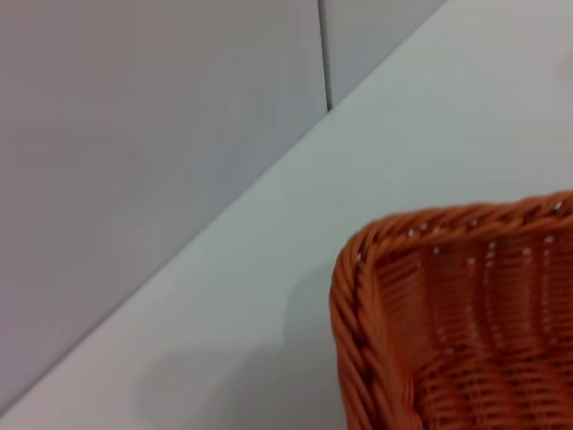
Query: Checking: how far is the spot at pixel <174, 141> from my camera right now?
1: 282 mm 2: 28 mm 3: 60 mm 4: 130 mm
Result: 1
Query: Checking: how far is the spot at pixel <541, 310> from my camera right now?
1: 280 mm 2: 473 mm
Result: 1
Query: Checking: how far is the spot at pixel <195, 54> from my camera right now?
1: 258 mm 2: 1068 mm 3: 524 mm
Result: 1
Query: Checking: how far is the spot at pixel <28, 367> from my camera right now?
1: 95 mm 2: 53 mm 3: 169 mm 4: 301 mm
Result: 4
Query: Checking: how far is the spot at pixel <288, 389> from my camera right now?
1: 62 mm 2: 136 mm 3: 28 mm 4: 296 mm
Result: 4
